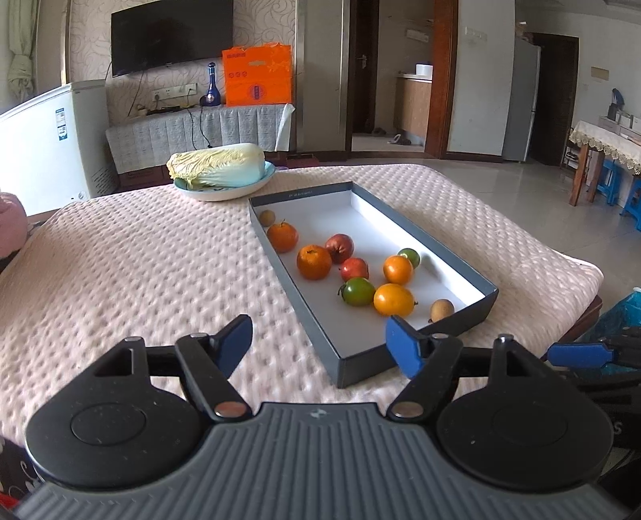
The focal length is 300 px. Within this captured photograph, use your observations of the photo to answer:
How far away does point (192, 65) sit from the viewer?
1698mm

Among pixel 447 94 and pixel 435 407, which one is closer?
pixel 435 407

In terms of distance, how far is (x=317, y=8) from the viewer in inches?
65.12

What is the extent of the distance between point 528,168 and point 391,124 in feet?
5.947

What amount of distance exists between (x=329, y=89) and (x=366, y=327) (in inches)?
85.64

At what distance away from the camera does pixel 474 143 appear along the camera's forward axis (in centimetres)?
259.2

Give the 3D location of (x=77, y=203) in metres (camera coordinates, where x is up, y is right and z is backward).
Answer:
(0.113, -0.573, -0.532)

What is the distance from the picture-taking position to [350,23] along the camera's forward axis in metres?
1.753

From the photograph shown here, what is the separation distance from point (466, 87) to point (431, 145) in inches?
27.31

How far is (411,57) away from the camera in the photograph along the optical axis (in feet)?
9.913

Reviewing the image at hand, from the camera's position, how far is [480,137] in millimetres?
2569

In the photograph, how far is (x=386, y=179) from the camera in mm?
619

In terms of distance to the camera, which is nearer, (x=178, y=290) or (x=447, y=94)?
(x=178, y=290)

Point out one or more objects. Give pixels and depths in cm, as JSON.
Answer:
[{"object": "box", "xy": [416, 239], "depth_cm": 35.6}, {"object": "cabbage", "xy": [218, 164], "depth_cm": 51.4}]

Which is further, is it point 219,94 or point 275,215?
point 219,94

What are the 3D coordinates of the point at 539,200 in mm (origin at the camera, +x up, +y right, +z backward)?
(431, 1861, -2019)

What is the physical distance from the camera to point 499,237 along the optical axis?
0.422m

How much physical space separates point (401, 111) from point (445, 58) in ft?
3.776
